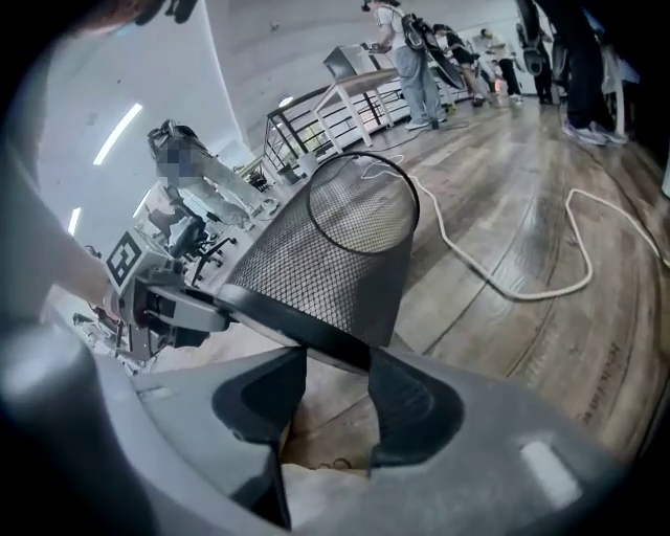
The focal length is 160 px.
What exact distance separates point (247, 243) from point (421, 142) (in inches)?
60.11

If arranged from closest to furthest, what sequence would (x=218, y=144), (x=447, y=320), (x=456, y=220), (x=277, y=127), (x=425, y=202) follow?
1. (x=447, y=320)
2. (x=456, y=220)
3. (x=425, y=202)
4. (x=277, y=127)
5. (x=218, y=144)

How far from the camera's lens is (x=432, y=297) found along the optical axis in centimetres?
24.5

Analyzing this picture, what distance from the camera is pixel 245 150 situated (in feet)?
13.743

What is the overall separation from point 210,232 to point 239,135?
3.485m

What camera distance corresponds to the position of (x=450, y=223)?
12.55 inches

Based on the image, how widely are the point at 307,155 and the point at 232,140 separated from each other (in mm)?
4713

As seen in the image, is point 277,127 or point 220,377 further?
point 277,127

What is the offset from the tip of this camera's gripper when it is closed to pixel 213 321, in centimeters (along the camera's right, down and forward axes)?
(-12.1, 0.1, 3.0)

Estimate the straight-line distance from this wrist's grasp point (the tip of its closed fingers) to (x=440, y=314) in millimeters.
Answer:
209

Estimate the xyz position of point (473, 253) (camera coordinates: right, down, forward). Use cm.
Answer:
(26.4, -3.1, 24.6)

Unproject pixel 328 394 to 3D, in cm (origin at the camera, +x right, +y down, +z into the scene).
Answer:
(-1.3, 21.1, 22.9)

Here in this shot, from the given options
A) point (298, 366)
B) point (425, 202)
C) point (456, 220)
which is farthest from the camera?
point (425, 202)

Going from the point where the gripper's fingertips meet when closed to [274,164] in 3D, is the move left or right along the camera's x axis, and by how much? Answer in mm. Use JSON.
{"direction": "left", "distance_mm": 1483}

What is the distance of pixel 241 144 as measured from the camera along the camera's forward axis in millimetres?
4037

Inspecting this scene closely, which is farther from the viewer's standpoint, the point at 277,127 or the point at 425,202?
the point at 277,127

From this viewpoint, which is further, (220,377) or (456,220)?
(456,220)

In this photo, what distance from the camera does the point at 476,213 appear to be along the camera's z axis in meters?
0.294

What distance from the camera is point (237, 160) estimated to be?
13.964ft

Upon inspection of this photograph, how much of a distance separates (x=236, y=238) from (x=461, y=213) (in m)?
2.118

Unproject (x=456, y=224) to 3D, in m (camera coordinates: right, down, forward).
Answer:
(0.280, -0.106, 0.307)

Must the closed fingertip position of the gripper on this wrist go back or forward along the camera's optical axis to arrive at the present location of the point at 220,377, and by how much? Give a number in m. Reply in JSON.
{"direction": "back", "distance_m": 0.062}

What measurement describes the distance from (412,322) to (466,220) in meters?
0.276

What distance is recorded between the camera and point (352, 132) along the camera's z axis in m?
2.072

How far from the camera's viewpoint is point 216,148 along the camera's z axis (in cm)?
378.0

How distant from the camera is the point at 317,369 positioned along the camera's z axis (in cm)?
26.9

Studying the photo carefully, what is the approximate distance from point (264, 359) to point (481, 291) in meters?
0.303
